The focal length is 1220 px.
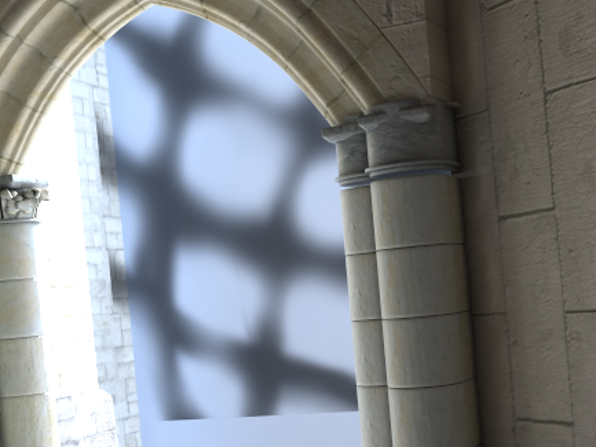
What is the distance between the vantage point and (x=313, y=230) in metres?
6.17

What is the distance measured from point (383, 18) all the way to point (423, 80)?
0.82 ft

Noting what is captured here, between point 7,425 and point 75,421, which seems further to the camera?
point 75,421

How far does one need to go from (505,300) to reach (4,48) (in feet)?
6.92

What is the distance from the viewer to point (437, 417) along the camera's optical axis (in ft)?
13.1

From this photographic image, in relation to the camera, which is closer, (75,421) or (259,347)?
(75,421)

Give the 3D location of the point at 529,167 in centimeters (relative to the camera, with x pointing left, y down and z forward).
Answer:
(-73, -17, 394)

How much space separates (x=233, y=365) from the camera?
631cm

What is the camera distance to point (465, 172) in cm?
427

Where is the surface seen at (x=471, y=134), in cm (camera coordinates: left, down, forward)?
(-59, -30, 423)

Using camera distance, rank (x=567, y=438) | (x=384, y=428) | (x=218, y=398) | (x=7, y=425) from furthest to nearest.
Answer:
(x=218, y=398) > (x=7, y=425) > (x=384, y=428) > (x=567, y=438)

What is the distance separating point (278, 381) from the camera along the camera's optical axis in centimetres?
621

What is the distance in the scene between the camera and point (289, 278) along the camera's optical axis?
6.21m

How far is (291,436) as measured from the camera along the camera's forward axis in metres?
10.7

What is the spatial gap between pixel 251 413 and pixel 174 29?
204cm

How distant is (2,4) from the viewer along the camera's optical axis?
4648mm

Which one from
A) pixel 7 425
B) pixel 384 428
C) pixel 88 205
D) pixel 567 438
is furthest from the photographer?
pixel 88 205

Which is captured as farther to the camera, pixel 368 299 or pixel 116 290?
pixel 116 290

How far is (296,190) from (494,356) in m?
2.25

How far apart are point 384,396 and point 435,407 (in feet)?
0.88

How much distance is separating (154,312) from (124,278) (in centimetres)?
26

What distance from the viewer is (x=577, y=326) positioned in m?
3.74

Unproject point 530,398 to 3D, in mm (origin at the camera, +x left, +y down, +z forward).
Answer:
(-760, 571, 3974)
